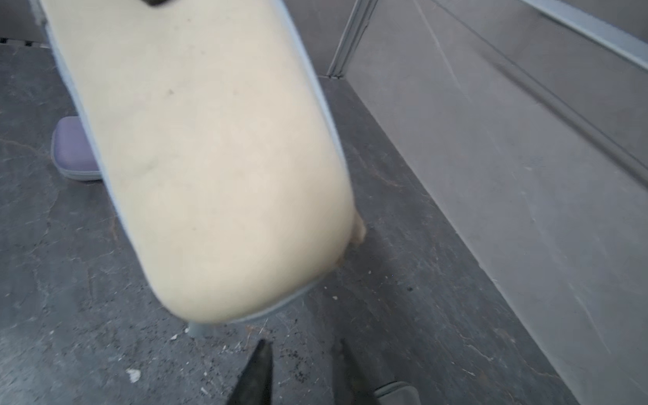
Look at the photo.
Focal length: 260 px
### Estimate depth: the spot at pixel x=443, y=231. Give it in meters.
Somewhere near 0.490 meters.

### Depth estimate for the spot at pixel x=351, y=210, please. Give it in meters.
Around 0.078 meters.

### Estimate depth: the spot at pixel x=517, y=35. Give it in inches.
About 16.6 inches.

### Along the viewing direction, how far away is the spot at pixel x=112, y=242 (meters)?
Somewhere near 0.265 meters.

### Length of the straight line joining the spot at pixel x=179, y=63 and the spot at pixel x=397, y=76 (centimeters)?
Somewhere around 60.1 centimeters.

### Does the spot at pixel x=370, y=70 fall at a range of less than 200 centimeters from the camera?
Yes

